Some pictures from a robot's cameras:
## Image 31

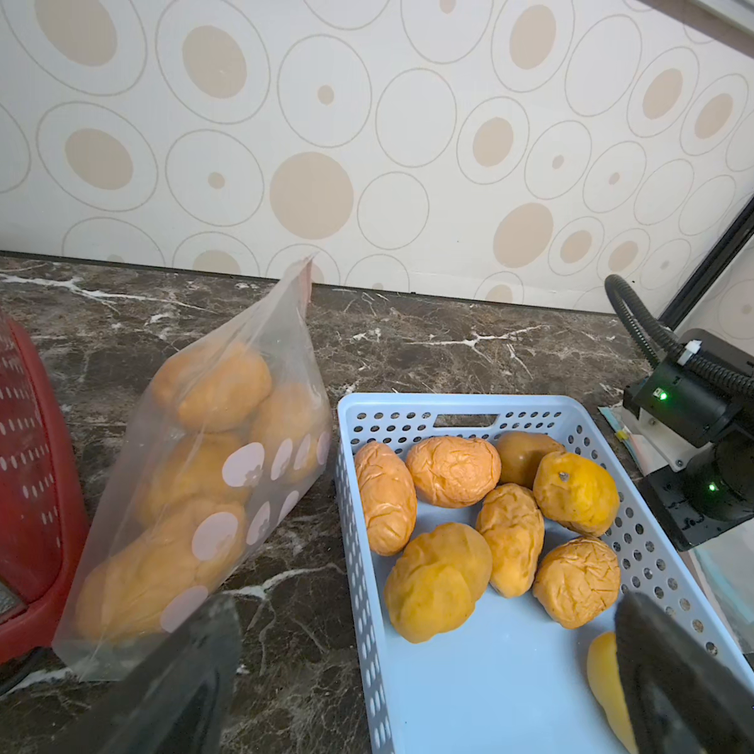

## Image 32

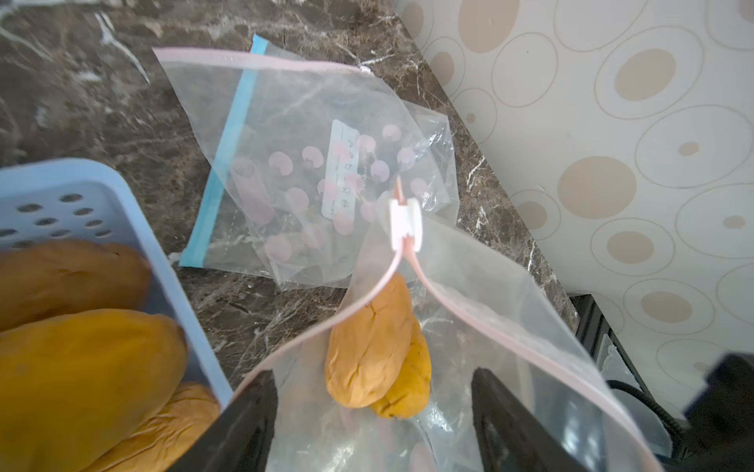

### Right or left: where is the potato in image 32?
left

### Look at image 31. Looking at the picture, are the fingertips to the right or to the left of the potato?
left

